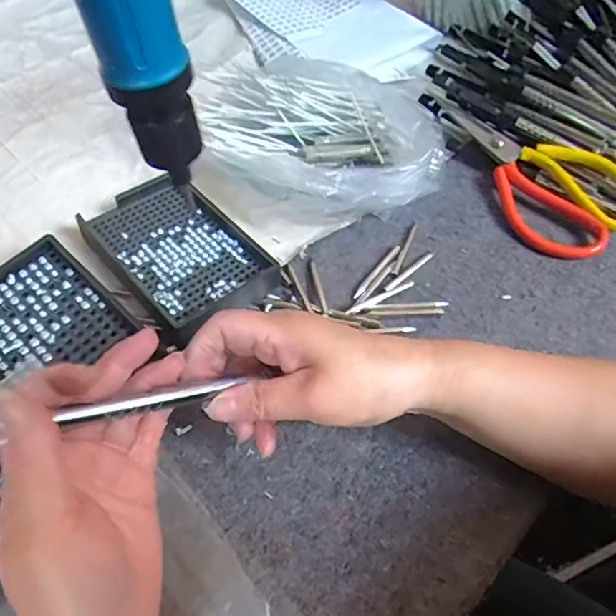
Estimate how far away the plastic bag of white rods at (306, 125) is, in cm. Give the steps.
Opposite edges: (196, 112), (447, 157)
Real size ≈ 21.5 cm
Apparent size = √((447 − 196)² + (157 − 112)²) = 255 px
Focal length ≈ 540 px
Distance = focal length × real size ÷ apparent size = 540 × 21.5 ÷ 255 = 45.5 cm
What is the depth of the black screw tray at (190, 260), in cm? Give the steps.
Opposite edges: (144, 183), (244, 307)
Real size ≈ 12.1 cm
Apparent size = √((244 − 144)² + (307 − 183)²) = 159 px
Distance = focal length × real size ÷ apparent size = 540 × 12.1 ÷ 159 = 41.1 cm
